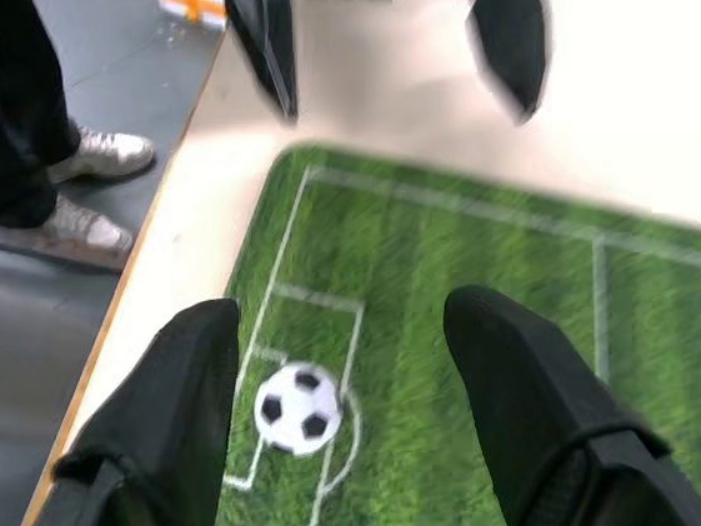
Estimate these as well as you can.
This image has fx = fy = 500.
Any soccer ball in view? Return a boolean.
true
